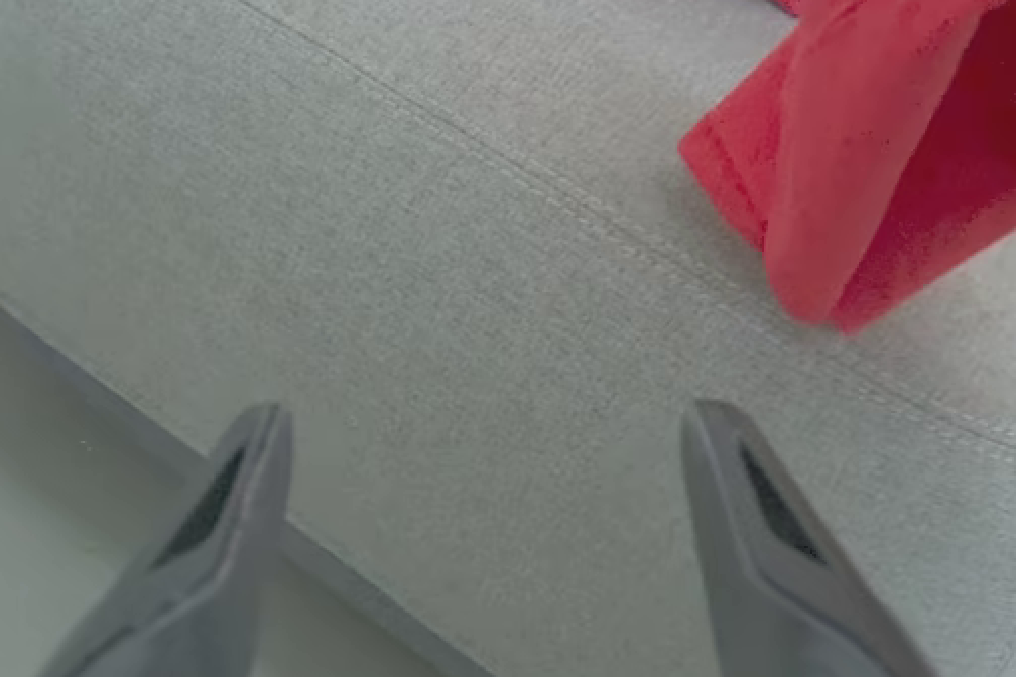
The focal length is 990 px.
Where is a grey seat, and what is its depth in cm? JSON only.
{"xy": [341, 85], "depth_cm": 36.3}
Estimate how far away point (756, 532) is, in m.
0.091
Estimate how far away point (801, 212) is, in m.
0.265
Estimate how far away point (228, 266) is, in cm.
39.2
